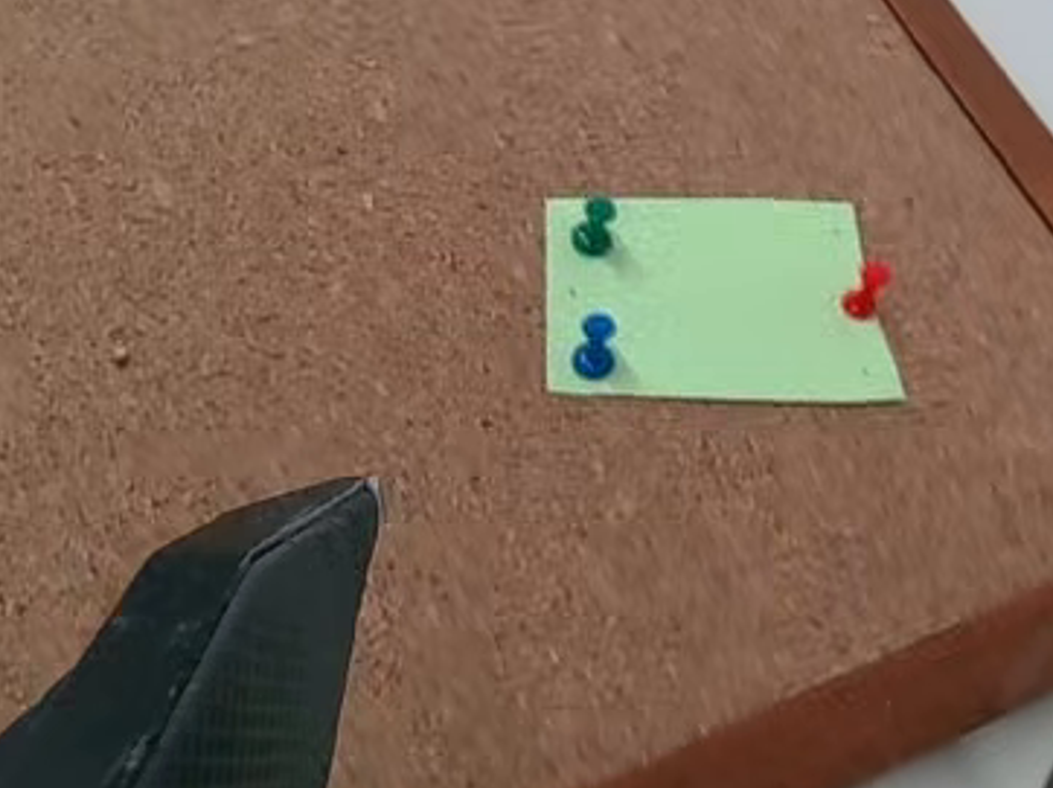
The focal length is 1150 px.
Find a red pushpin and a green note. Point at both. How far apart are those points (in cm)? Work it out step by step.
Red pushpin: pixel (862, 295), depth ≈ 24.5 cm
Green note: pixel (725, 303), depth ≈ 24.2 cm
Difference across the image ≈ 2.9 cm
Depth difference = 24.5 - 24.2 = 0.3 cm
Total distance = √(difference across the image² + depth difference²) = √(2.9² + 0.3²) = 2.9 cm
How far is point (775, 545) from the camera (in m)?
0.216
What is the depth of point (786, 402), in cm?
23.2
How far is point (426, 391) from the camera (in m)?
0.219
